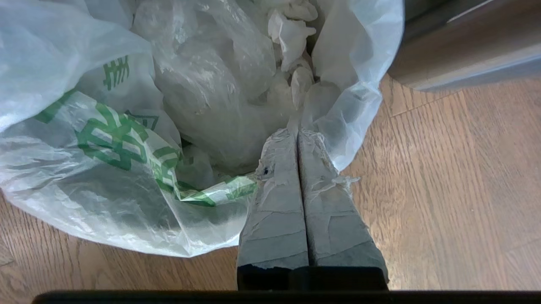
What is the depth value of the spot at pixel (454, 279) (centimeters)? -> 50.2 cm
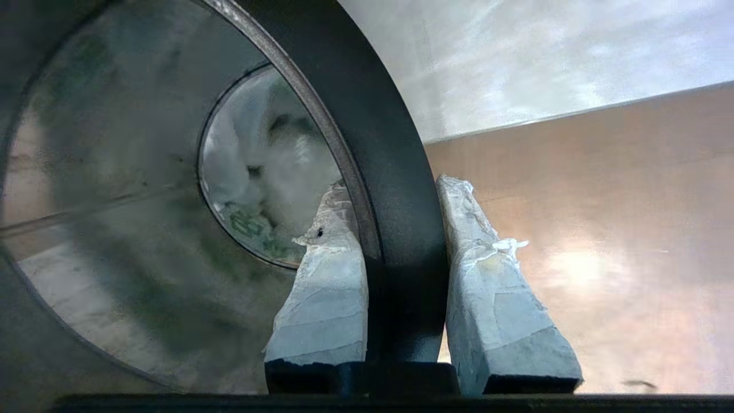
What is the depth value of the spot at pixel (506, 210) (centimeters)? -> 61.9 cm
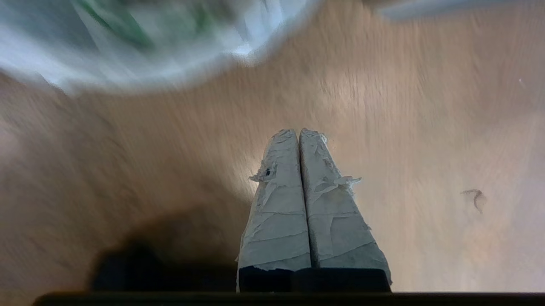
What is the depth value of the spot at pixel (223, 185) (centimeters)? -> 50.5 cm
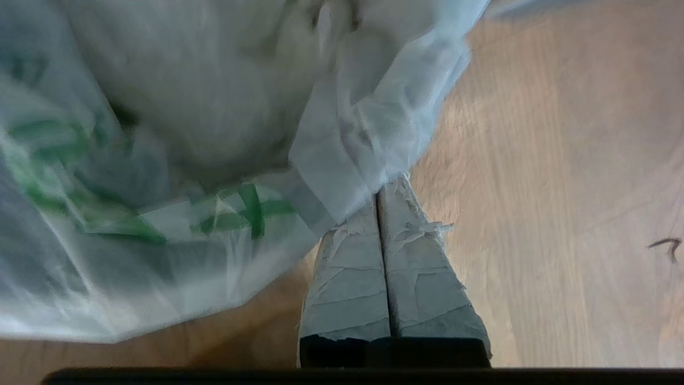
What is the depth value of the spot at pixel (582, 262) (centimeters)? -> 54.3 cm
